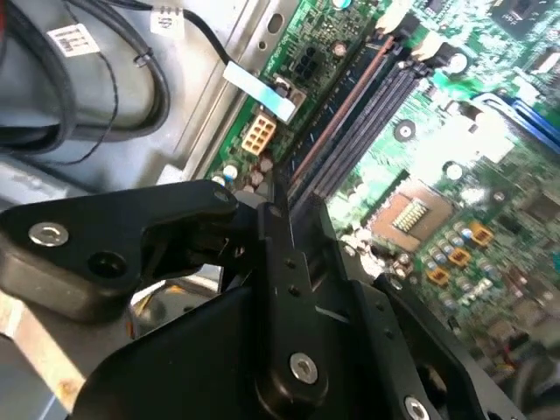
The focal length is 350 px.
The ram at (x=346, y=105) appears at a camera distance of 14.4 centimetres.
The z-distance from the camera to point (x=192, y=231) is 9.7 centimetres.
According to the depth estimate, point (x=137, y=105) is 19.1 centimetres from the camera.
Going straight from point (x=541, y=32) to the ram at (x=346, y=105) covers 10.6 centimetres.
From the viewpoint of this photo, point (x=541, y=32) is 16.2 centimetres away.
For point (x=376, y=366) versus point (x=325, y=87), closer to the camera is point (x=376, y=366).
